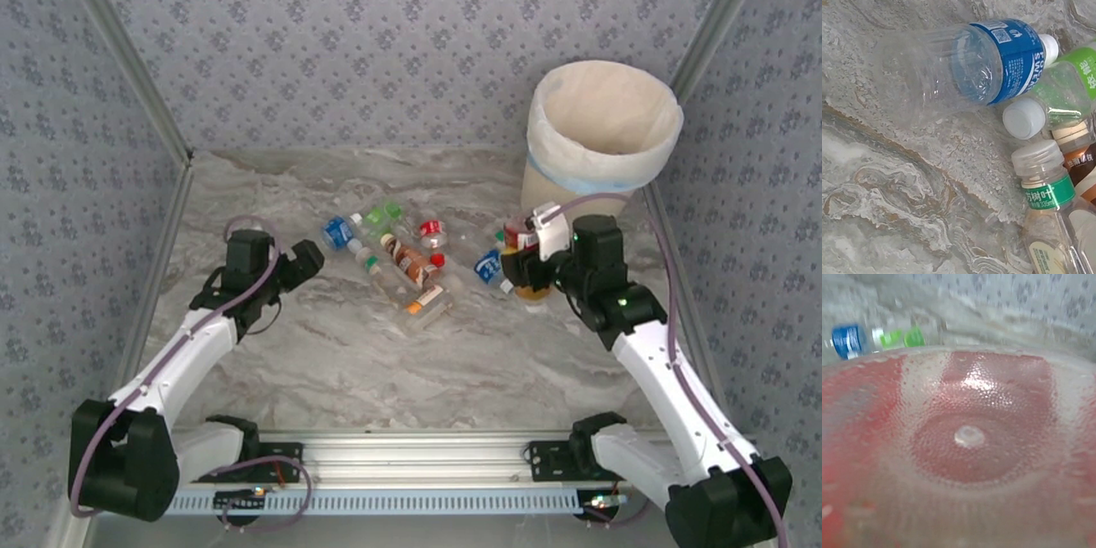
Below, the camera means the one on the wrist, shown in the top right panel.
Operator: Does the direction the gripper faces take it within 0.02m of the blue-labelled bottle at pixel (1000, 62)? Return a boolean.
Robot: False
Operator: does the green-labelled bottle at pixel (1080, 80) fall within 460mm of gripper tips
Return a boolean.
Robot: True
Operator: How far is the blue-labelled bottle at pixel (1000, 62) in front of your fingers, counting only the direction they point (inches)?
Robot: The blue-labelled bottle at pixel (1000, 62): 5.3in.
